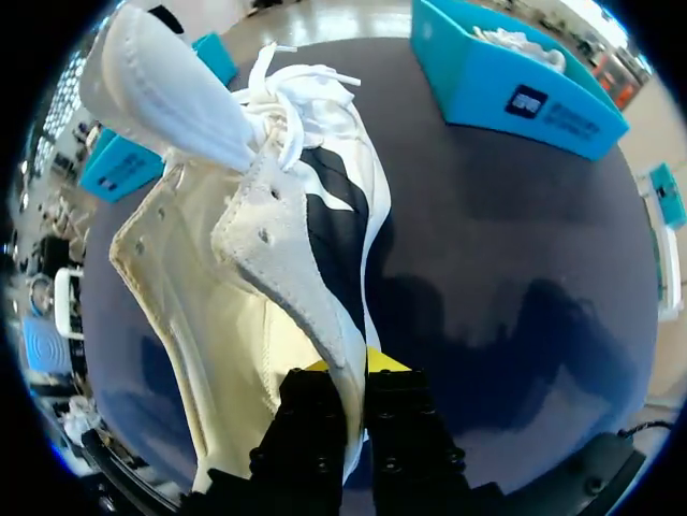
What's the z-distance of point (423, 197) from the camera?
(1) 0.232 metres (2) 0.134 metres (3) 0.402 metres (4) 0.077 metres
1
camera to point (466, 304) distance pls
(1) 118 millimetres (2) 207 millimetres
2
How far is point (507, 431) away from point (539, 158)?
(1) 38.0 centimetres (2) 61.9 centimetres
1
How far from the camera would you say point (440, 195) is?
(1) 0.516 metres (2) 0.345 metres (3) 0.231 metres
3
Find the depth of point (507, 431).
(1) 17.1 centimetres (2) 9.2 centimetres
1
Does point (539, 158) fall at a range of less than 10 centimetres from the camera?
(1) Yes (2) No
2
